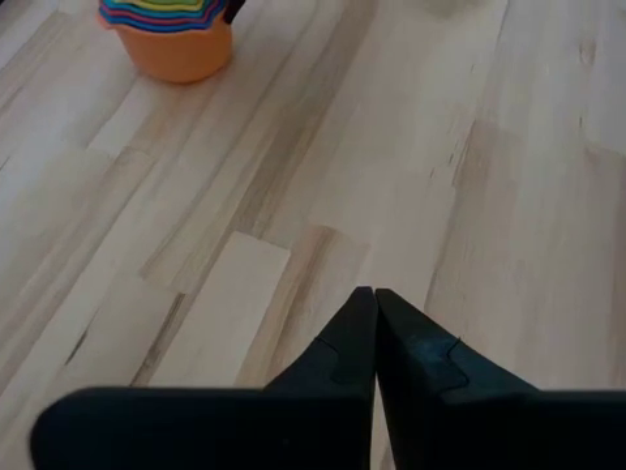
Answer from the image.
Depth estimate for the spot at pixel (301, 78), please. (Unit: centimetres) That's 34.2 centimetres.
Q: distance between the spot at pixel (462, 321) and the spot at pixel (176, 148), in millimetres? It's about 230 millimetres.
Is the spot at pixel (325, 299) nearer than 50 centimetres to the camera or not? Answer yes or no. Yes.
